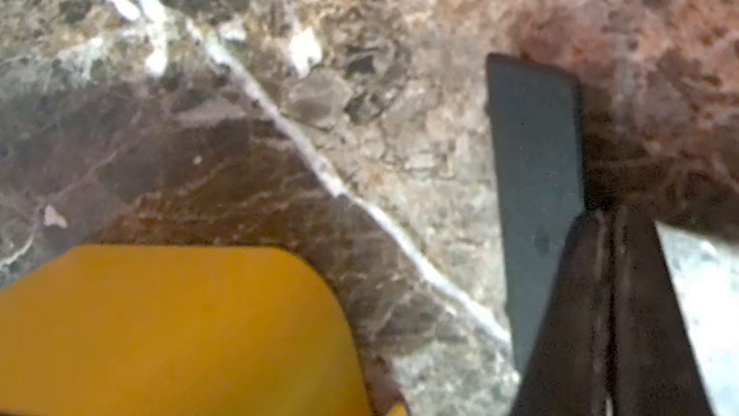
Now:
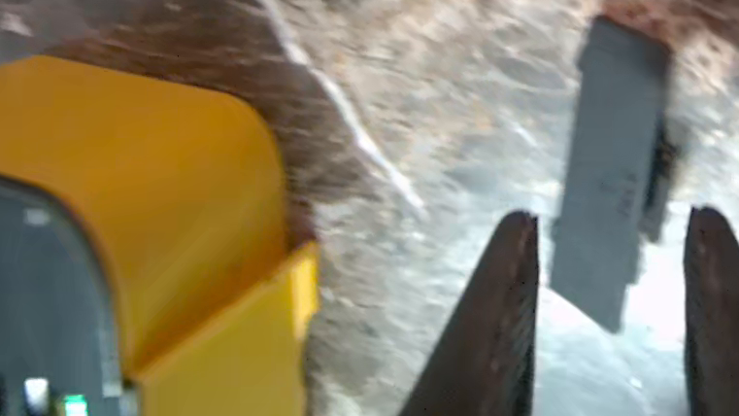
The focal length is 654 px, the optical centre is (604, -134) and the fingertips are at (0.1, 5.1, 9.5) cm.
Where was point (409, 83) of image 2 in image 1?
[463, 190]
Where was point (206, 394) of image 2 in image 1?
out of view
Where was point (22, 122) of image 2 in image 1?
[42, 341]
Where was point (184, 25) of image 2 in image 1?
[212, 178]
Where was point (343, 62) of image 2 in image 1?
[385, 182]
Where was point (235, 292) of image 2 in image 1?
out of view
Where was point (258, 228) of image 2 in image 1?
[330, 404]
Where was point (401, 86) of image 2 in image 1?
[455, 197]
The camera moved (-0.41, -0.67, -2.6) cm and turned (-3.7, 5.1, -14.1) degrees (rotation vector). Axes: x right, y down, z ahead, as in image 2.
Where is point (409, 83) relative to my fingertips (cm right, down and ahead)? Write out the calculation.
Match in image 1: (463, 190)
Lens distortion: small
Without the rotation = (463, 190) rotated by (3.7, -5.1, 14.1) degrees = (336, 97)
Shift in x = 336 - 409 = -73 px
Pixels from centre = 336 - 604 = -268 px
Depth = (focal length × move right - pixels from centre × move ahead) / shift = (654 × (-0.41) - (-268) × (-2.6)) / (-73) = (-268.14 - 696.8) / (-73) = -964.94 / (-73) = 13.2 cm
Right of the camera ≈ -3.9 cm
Down from the camera ≈ 4.1 cm
Offset = (right, down, depth) - fingertips = (-3.9, 4.1, 13.2) - (0.1, 5.1, 9.5) = (-4.0, -1.0, 3.7) cm
Is that point where the fingertips would close? no
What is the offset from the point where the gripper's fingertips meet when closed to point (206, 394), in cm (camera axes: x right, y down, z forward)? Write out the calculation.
Match in image 1: out of view, so can't triangulate
Depth by eye ≈ 13.0 cm
Right of the camera ≈ -8.0 cm
Down from the camera ≈ 9.8 cm
Offset = (right, down, depth) - fingertips = (-8.0, 9.8, 13.0) - (0.1, 5.1, 9.5) = (-8.1, 4.7, 3.5) cm
Is that point where the fingertips would close? no
